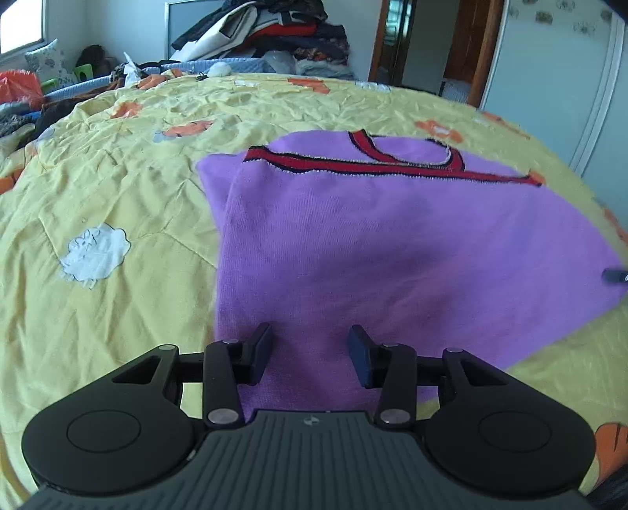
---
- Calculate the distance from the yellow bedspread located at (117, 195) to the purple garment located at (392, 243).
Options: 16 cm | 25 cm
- 25 cm
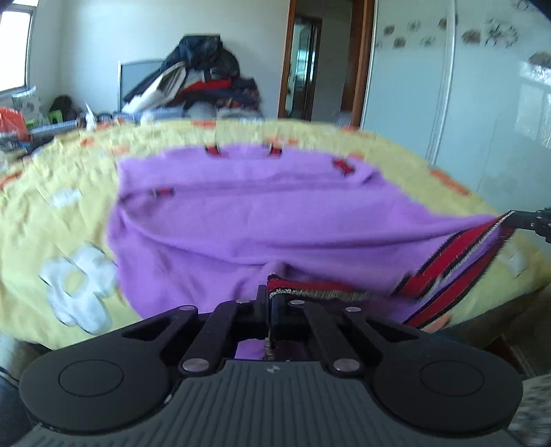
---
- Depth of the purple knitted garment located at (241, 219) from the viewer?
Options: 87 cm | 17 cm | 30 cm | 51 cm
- 30 cm
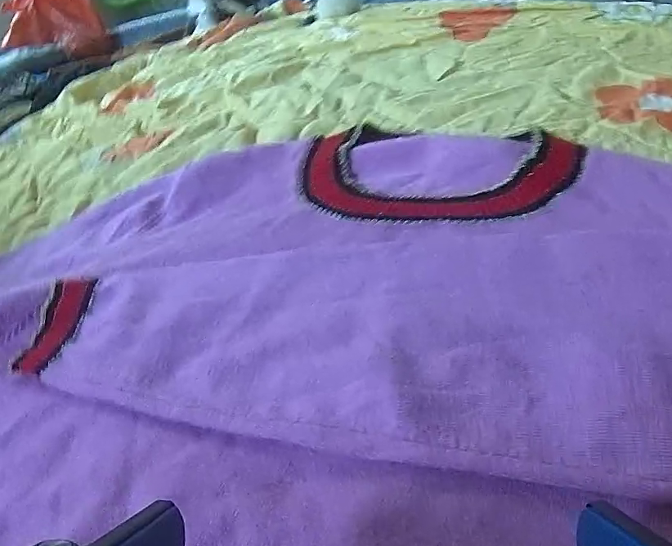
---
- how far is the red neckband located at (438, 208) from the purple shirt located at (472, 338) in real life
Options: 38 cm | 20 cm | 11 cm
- 11 cm
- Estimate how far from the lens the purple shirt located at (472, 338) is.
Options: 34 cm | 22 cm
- 22 cm
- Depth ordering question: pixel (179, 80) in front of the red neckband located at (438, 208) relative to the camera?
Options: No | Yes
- No
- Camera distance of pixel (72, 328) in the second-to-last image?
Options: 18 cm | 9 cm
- 18 cm
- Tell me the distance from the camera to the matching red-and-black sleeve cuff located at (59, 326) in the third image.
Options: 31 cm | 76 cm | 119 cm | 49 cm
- 31 cm
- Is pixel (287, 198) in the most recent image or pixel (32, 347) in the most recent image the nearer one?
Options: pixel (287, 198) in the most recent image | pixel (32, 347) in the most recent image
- pixel (32, 347) in the most recent image
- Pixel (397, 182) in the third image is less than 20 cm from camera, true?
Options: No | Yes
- No
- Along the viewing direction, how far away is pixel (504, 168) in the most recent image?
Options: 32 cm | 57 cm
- 32 cm
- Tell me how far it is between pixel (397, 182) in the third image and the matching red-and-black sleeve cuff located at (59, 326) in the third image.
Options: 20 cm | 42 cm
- 20 cm
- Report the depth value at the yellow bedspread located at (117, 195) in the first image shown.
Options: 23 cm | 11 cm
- 23 cm
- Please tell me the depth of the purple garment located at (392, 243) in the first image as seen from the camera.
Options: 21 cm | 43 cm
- 21 cm
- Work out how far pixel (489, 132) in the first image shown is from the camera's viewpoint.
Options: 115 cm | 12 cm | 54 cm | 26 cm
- 54 cm
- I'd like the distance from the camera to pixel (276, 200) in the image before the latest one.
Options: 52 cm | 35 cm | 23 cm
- 35 cm
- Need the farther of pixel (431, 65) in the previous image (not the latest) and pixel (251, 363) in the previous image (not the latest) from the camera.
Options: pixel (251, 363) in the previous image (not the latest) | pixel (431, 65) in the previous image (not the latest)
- pixel (431, 65) in the previous image (not the latest)
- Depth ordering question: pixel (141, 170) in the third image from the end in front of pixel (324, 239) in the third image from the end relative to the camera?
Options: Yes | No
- No
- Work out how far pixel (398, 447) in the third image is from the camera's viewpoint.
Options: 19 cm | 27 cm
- 19 cm
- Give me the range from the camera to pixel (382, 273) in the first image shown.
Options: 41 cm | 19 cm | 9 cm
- 19 cm
